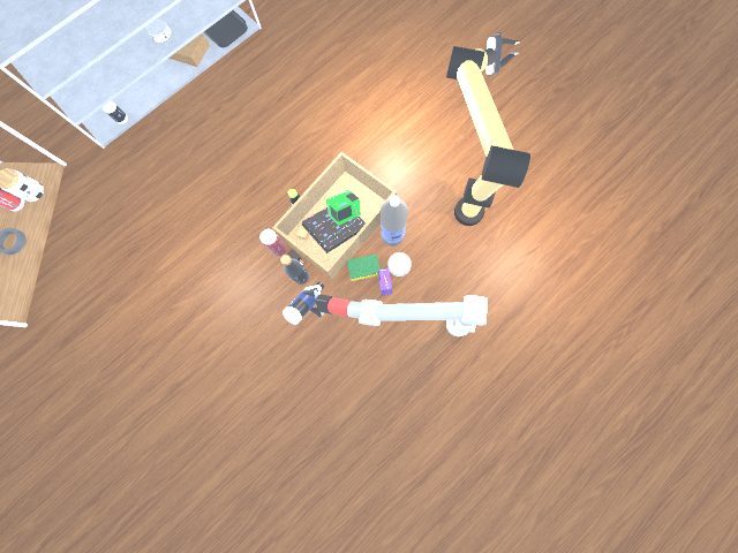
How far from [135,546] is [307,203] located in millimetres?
1275

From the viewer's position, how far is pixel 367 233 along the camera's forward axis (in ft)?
4.502

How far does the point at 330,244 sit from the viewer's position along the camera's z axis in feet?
4.369

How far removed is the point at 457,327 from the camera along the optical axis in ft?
3.890

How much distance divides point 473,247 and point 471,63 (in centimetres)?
60.7

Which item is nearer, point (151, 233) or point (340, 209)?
point (340, 209)

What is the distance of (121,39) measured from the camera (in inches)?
52.32

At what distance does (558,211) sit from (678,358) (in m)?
0.641

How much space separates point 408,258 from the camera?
4.483 ft

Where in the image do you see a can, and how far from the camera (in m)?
(399, 264), 1.363 m

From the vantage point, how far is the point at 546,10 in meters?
1.642

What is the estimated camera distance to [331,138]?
1.537 m

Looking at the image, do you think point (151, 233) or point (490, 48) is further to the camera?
point (151, 233)

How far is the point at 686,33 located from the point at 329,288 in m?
1.840

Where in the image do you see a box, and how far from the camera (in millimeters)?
(344, 207), 1308 millimeters

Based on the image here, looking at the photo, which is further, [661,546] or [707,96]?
[707,96]

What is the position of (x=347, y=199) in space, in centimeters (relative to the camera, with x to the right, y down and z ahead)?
(-7.5, -27.0, 132.1)

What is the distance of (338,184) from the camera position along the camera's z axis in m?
1.483

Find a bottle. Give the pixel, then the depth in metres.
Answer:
(301, 305), 1.190 metres

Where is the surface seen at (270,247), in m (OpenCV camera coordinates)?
(-0.343, -0.102, 1.309)
